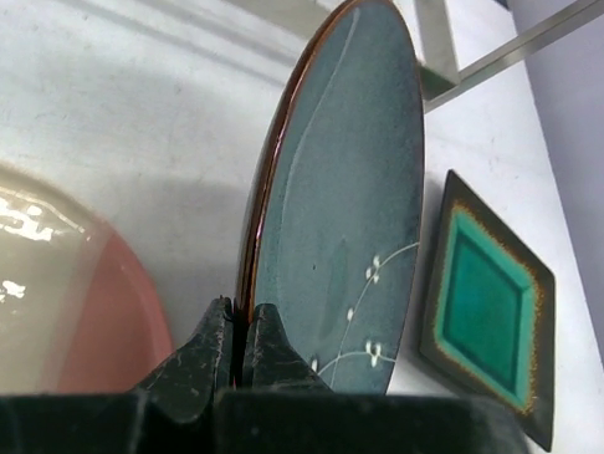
<question>Find which of pixel 136,50 and pixel 368,284 lies farther from the camera.</question>
<answer>pixel 136,50</answer>
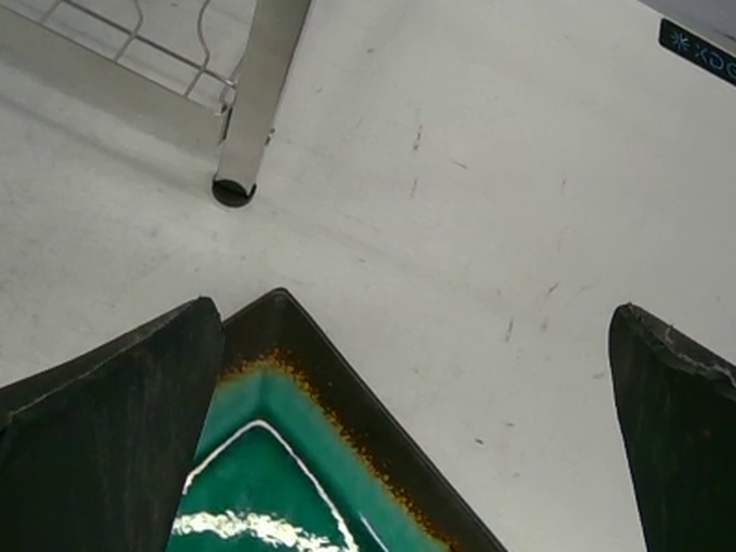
<question>Find which of pixel 681,71 and pixel 97,251 lies farther from the camera.</question>
<answer>pixel 681,71</answer>
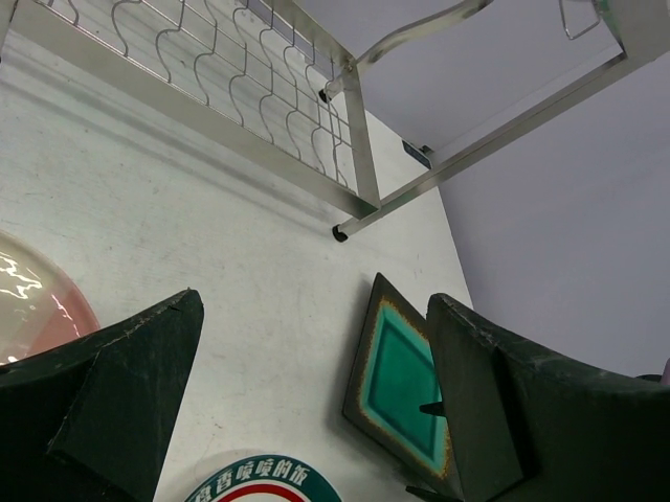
<question>Find which of pixel 270,421 and pixel 563,203 lies farther from the camera.</question>
<answer>pixel 563,203</answer>
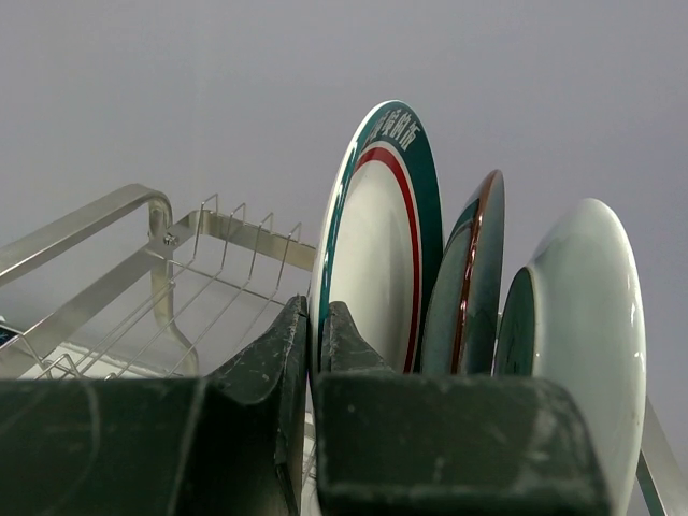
<question>Find which of pixel 601,241 and pixel 165,264 lies farther from the camera.</question>
<answer>pixel 165,264</answer>
